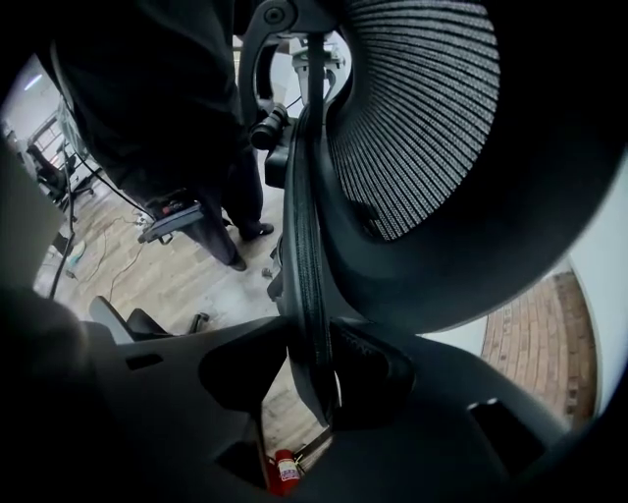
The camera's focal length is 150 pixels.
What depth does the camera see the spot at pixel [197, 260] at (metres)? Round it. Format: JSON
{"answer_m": 0.95}
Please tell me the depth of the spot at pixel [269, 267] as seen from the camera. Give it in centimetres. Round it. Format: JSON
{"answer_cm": 109}
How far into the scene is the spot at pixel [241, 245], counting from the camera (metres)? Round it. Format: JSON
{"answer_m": 1.10}
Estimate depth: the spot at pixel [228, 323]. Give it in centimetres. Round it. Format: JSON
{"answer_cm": 85}
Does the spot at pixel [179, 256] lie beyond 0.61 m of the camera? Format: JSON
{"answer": true}
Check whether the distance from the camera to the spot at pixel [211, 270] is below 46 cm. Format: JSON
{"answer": false}
